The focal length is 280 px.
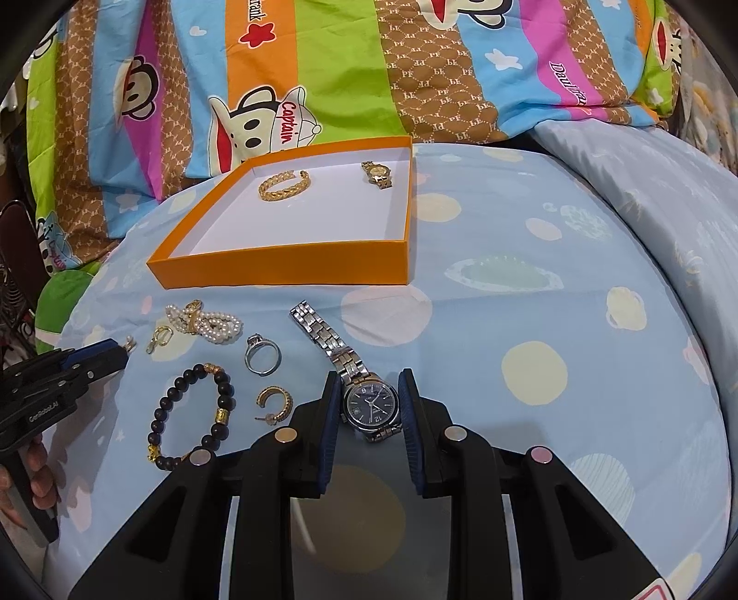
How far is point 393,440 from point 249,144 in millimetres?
471

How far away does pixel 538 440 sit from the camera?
9.7cm

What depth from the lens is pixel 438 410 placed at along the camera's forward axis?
0.088 meters

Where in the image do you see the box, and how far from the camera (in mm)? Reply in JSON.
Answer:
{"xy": [286, 273], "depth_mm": 168}

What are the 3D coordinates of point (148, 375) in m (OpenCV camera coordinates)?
(-0.155, 0.045, 0.151)

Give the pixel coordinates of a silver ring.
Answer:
(262, 354)

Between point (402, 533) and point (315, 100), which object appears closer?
point (402, 533)

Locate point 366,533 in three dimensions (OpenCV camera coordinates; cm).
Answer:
(-0.1, 8.6, 8.6)

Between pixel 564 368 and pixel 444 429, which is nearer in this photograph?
pixel 444 429

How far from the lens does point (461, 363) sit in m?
0.129

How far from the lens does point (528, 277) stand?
156 millimetres

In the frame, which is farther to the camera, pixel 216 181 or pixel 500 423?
pixel 216 181

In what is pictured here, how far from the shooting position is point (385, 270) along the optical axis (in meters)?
0.157

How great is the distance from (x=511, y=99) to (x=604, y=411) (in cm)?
41.5

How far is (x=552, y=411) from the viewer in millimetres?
104

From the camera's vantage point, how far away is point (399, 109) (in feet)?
1.125

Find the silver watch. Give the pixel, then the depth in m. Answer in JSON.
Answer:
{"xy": [371, 406], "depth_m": 0.116}

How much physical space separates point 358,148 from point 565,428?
0.320m

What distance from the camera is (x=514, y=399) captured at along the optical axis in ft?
0.367

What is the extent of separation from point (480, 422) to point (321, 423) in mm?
68
